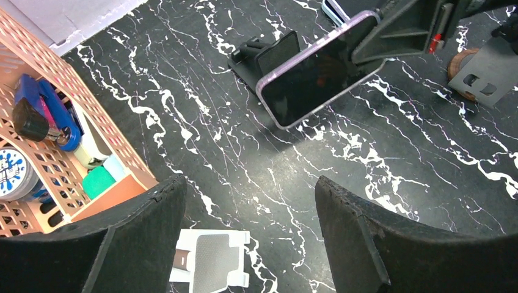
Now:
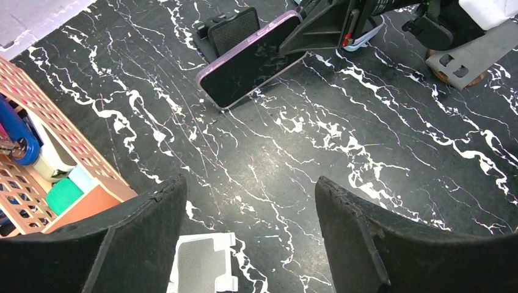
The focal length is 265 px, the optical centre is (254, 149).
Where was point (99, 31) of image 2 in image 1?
[140, 33]
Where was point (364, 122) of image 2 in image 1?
[386, 136]
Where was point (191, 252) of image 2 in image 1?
[208, 244]
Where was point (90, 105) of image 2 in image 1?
[126, 101]
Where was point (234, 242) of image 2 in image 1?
[249, 241]
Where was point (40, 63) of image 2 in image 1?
[86, 60]
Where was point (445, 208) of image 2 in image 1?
[464, 229]
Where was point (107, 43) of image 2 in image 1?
[146, 45]
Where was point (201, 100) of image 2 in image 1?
[228, 103]
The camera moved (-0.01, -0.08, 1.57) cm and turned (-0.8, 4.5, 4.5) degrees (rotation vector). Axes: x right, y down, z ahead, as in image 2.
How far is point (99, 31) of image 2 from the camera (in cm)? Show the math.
In image 1: (140, 33)
Lens distortion: small
Corrected for the turn = (140, 33) rotated by (0.8, -4.5, -4.5) degrees = (104, 34)
Parallax in x = 104 - 99 = 5 px, too small to triangulate
Estimated depth ~ 41.8 cm
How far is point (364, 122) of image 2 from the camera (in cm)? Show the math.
In image 1: (386, 136)
Lens distortion: small
Corrected for the turn = (386, 136) rotated by (0.8, -4.5, -4.5) degrees = (360, 124)
Parallax in x = 360 - 364 = -4 px, too small to triangulate
Estimated depth ~ 39.3 cm
